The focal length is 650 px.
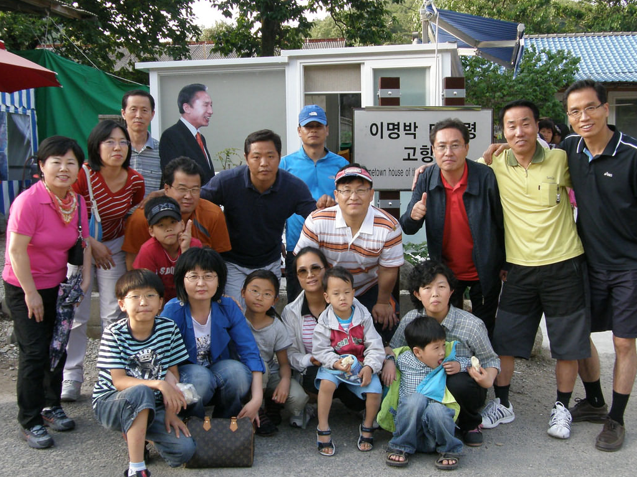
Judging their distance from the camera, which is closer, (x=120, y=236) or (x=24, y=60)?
(x=120, y=236)

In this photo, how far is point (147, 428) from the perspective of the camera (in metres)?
3.03

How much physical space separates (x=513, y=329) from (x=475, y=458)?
0.76 meters

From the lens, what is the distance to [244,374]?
338 centimetres

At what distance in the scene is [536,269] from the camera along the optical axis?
11.5 ft

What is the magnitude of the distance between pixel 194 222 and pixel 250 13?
11847mm

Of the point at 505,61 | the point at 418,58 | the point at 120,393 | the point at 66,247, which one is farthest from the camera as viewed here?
the point at 505,61

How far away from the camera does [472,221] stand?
3.67m

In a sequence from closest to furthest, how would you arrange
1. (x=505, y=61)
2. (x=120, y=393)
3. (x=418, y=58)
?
1. (x=120, y=393)
2. (x=418, y=58)
3. (x=505, y=61)

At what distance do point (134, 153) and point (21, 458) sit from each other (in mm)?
2007

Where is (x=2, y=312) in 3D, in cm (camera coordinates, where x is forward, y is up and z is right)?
(547, -62, -266)

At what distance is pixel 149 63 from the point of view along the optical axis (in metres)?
8.57

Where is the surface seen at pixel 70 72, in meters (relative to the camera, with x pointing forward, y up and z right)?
(9.96, 2.55, -3.80)

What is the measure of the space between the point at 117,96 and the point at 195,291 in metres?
7.85

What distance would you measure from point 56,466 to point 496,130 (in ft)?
39.4

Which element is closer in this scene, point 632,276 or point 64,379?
point 632,276

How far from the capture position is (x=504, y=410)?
12.2ft

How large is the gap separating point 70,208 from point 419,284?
194 cm

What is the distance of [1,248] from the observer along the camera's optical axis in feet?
28.0

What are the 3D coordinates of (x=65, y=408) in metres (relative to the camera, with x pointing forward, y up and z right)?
(3.87, -1.02, -1.50)

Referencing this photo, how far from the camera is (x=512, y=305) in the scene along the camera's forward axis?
363 cm

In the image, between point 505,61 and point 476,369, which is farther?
point 505,61

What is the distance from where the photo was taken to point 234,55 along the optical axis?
15.4 meters
